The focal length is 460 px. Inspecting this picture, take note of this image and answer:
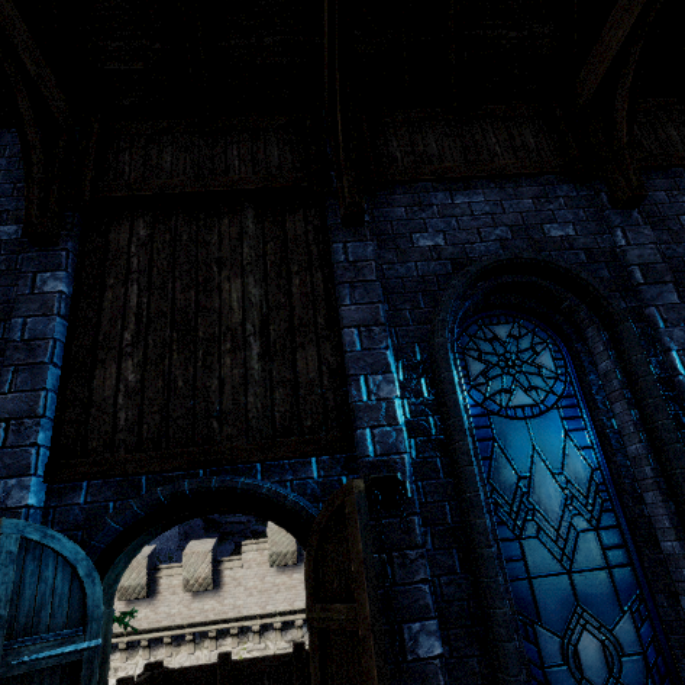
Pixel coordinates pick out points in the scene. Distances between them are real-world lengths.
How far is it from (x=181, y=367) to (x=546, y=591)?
3724mm

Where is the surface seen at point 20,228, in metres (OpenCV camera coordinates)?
(-3.26, -1.15, 4.77)

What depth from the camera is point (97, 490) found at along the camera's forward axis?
3774 mm

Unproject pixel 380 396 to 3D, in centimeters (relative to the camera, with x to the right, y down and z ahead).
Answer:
(33, 48, 404)

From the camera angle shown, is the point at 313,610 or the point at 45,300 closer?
the point at 313,610

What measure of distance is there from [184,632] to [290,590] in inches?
199

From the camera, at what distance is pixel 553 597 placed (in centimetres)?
380

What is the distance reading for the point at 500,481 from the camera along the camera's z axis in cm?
421

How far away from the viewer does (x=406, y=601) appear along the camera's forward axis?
11.0 feet

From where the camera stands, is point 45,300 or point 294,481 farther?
point 45,300

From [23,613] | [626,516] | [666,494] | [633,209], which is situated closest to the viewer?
[23,613]

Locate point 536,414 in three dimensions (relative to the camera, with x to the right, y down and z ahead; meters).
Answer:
(1.90, 0.72, 4.50)

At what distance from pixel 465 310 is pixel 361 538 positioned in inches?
107

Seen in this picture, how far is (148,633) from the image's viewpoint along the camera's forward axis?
68.2ft

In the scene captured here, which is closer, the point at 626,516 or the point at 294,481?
the point at 294,481

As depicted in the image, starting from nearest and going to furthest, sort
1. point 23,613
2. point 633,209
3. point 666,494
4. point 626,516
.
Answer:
1. point 23,613
2. point 666,494
3. point 626,516
4. point 633,209

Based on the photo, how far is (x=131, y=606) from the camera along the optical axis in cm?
2112

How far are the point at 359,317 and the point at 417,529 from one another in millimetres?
1920

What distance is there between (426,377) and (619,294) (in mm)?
2220

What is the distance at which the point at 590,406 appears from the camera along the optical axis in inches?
179

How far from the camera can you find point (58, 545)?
10.7 ft

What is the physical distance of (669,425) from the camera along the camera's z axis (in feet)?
12.4

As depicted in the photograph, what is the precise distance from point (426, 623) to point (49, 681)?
2554 mm
